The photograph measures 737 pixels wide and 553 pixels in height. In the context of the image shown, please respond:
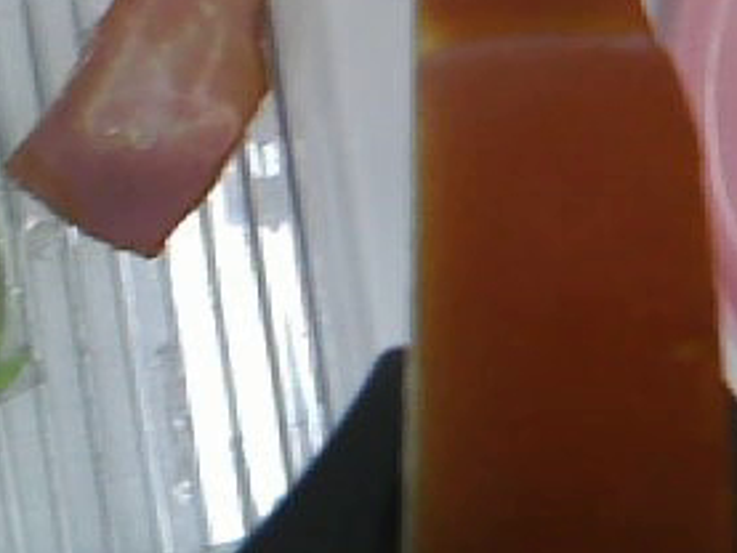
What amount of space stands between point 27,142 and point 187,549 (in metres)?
0.11

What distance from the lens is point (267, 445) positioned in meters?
0.34

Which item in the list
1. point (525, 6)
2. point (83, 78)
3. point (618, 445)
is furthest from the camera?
point (83, 78)

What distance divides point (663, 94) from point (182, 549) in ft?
0.93

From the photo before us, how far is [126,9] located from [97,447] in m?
0.11

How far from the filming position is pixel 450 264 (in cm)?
7.6

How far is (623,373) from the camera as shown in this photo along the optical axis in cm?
7.4

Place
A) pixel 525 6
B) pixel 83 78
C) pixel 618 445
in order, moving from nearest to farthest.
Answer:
1. pixel 618 445
2. pixel 525 6
3. pixel 83 78

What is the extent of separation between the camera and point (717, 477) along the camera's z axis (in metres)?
0.07

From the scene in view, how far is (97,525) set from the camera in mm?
346

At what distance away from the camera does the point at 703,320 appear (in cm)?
7.5

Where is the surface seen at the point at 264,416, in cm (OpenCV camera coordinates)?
(-2.5, 3.4, 34.1)

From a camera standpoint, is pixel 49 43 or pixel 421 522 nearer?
pixel 421 522

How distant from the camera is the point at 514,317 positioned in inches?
2.95

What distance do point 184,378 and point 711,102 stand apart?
0.15 meters

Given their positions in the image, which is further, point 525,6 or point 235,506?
point 235,506

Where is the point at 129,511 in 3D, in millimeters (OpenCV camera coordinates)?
(-57, 56, 345)

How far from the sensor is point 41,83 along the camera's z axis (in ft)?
1.08

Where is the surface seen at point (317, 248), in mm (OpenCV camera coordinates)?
(-13, -7, 334)

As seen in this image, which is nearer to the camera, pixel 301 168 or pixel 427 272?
pixel 427 272

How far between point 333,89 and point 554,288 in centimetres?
25.9

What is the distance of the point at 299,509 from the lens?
93 mm

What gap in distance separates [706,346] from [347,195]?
260 millimetres
